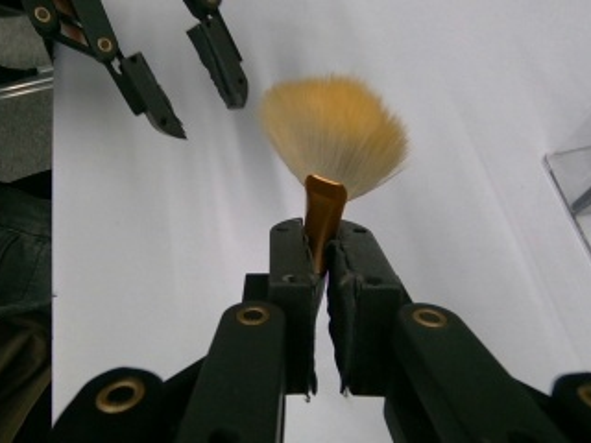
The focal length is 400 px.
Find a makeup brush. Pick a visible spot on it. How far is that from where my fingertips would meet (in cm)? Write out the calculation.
Where the fingertips would meet: at (308, 252), depth ≈ 11.2 cm
Makeup brush: at (333, 130), depth ≈ 9.7 cm
Ahead = object depth − fingertip depth = 9.7 − 11.2 = -1.5 cm
Right of the fingertips ≈ 0.5 cm
Down from the fingertips ≈ -3.1 cm
Distance = √(ahead² + right² + down²) = √((-1.5)² + 0.5² + (-3.1)²) = 3.5 cm
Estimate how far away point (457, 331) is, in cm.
6.6
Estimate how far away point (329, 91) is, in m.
0.100
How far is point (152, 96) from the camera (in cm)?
16.7
